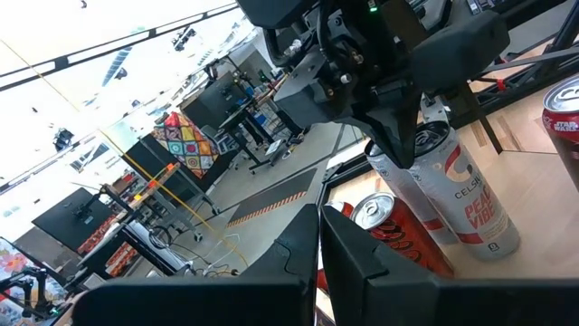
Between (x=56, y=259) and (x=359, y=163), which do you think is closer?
(x=359, y=163)

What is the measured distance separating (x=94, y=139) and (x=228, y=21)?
2900 mm

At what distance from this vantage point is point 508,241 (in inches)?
11.80

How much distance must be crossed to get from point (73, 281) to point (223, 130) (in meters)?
2.703

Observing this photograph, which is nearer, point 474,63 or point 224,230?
point 474,63

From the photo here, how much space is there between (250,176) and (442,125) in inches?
181.18

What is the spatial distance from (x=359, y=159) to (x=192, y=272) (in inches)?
123.45

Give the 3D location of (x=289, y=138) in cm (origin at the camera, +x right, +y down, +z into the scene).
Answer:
(-3.4, -44.8, 477.0)

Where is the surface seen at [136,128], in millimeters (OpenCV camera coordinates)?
(-2497, -602, 4669)

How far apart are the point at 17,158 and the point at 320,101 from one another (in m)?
4.885

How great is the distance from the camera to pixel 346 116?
255mm

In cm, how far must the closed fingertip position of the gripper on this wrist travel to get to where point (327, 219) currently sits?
1.9

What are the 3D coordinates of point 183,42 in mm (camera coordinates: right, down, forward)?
(-1809, -2054, 4843)

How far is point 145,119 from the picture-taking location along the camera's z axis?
186.50 inches

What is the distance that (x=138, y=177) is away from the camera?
15.167 ft

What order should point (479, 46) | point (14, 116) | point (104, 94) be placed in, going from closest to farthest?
point (479, 46), point (14, 116), point (104, 94)

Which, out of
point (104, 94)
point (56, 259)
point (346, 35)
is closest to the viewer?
point (346, 35)

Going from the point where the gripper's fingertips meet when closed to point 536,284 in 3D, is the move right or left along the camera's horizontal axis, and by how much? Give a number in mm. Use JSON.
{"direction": "right", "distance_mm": 19}

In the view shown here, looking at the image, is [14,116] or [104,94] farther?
[104,94]

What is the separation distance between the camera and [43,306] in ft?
7.620

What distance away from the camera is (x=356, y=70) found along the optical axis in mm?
200

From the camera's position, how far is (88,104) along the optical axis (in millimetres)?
4296

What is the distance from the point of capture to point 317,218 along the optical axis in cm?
9.2

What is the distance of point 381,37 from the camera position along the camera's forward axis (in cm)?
21.8

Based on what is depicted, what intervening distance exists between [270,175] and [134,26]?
253.7cm

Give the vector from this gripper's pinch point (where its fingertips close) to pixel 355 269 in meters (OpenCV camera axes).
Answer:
(0.004, 0.004, -0.045)

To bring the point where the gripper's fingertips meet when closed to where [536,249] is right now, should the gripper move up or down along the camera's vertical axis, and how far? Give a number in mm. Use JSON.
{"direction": "down", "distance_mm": 65}
